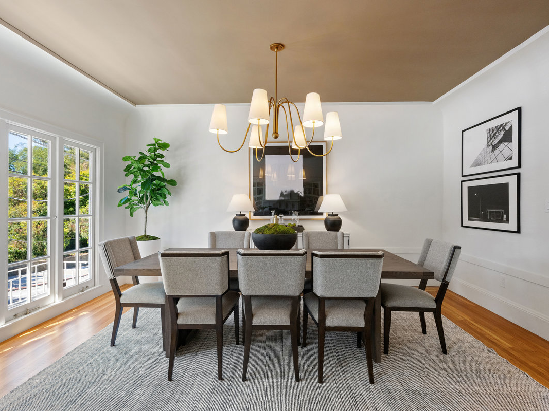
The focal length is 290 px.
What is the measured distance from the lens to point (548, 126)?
8.42 feet

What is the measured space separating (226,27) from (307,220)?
2673mm

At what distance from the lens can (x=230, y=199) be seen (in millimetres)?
4265

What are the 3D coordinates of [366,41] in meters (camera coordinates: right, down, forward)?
(0.80, -1.44, 2.52)

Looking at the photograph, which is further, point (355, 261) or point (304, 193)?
point (304, 193)

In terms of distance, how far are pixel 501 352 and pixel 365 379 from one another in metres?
1.27

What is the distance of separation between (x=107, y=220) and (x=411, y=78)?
14.1 feet

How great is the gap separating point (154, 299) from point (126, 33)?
7.30 ft

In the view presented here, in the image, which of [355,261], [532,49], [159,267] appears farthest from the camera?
[532,49]

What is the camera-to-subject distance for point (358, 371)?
80.1 inches

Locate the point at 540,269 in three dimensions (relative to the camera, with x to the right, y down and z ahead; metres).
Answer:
(2.43, 0.59, 2.63)

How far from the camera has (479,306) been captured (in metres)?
3.36

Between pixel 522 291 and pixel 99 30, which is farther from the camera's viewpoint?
pixel 522 291

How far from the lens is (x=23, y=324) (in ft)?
8.86

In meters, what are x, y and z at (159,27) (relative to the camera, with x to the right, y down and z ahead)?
(-0.94, -1.45, 2.32)

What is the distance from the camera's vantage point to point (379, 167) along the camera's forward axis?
166 inches

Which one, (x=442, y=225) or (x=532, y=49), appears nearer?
(x=532, y=49)

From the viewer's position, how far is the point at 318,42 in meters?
2.52

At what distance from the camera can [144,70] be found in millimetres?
3083

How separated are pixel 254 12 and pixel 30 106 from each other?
94.7 inches

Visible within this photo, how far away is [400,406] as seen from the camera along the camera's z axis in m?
1.68

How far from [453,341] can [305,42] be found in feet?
9.54

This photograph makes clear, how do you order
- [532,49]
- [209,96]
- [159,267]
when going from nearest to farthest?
[159,267] < [532,49] < [209,96]
